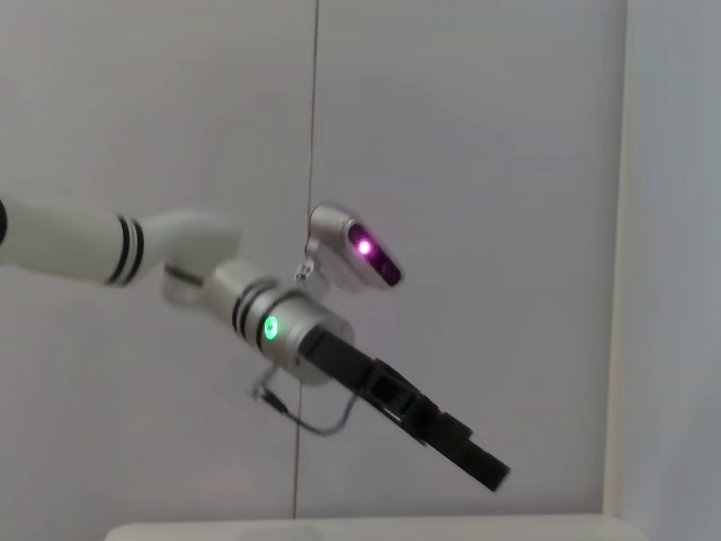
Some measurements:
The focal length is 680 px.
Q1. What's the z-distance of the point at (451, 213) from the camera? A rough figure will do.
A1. ~31 inches

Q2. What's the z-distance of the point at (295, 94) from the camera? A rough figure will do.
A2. ~29 inches

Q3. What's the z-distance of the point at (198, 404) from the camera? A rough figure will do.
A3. ~30 inches

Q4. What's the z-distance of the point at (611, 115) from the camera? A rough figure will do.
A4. ~32 inches

